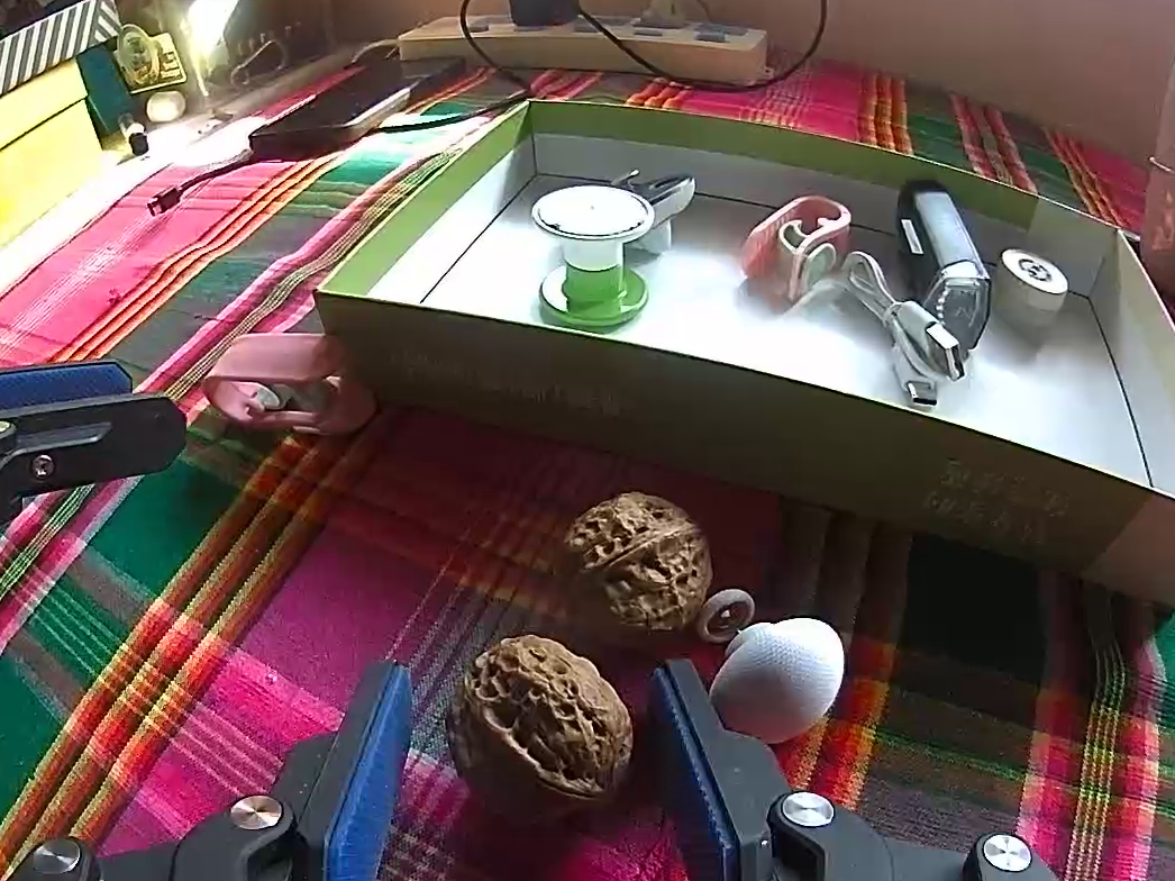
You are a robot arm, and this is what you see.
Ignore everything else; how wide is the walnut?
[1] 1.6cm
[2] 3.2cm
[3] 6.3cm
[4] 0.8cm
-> [2] 3.2cm
